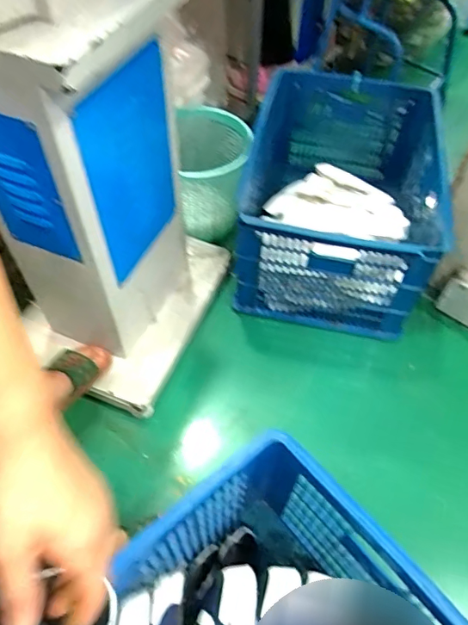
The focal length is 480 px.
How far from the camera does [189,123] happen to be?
1213 mm

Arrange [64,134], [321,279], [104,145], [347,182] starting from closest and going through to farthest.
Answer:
1. [64,134]
2. [104,145]
3. [321,279]
4. [347,182]

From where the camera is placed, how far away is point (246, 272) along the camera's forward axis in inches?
40.39

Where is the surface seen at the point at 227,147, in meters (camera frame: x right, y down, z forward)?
(-0.016, -0.421, 1.212)

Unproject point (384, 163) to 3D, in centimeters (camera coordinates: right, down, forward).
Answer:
(43.7, -43.2, 136.3)

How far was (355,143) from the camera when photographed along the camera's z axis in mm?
1373

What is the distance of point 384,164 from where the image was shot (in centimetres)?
136.2

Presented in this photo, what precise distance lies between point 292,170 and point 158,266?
57.3 centimetres

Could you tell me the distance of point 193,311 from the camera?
1082 mm

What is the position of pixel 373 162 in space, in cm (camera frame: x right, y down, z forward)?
(40.6, -43.7, 137.1)

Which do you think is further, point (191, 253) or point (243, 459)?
point (191, 253)

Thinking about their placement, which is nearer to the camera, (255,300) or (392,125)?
(255,300)

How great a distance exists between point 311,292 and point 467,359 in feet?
1.29

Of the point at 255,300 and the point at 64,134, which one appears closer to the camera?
the point at 64,134

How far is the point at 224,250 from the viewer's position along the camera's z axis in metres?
1.17

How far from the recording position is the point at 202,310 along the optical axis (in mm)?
1092

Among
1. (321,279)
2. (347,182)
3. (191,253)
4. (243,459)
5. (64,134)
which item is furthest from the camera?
(347,182)

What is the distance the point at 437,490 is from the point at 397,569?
395 millimetres

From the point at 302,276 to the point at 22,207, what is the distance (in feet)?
1.80

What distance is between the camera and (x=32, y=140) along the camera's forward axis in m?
0.60

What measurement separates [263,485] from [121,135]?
0.62 m

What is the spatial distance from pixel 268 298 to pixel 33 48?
2.266 ft

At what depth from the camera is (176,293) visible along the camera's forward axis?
3.584 feet
